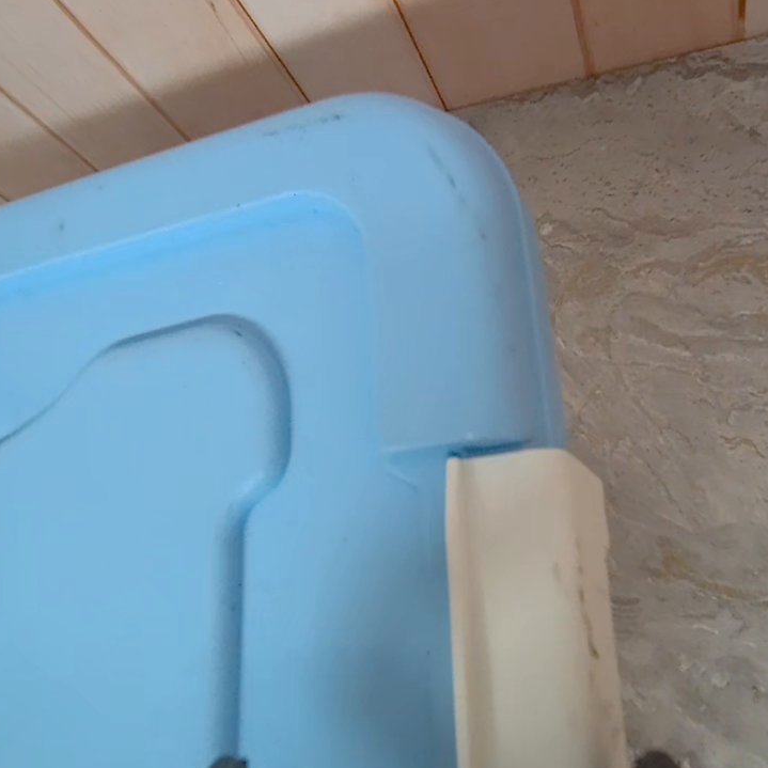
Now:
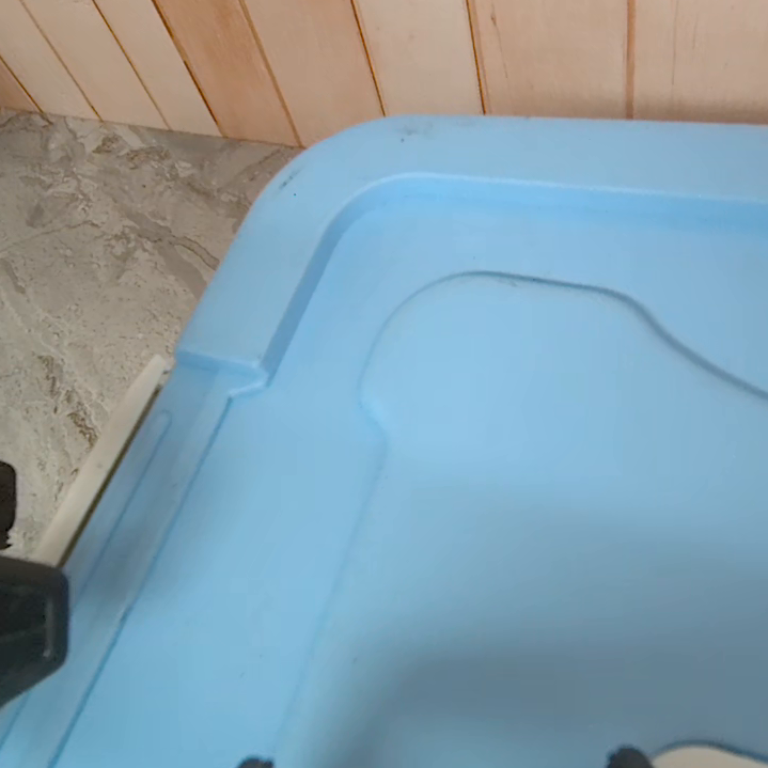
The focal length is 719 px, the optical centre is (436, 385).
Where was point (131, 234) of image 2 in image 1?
out of view
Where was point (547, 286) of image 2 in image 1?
out of view
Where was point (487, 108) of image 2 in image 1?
out of view
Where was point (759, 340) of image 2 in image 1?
out of view
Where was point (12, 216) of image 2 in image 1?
out of view
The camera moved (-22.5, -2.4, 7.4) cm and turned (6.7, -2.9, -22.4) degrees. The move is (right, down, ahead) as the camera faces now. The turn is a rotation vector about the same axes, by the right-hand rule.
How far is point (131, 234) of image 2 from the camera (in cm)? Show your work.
Same point in image 1: out of view, so can't triangulate
Depth by eye ≈ 46.4 cm
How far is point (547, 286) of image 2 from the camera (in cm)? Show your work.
Same point in image 1: out of view, so can't triangulate
Depth by eye ≈ 14.1 cm
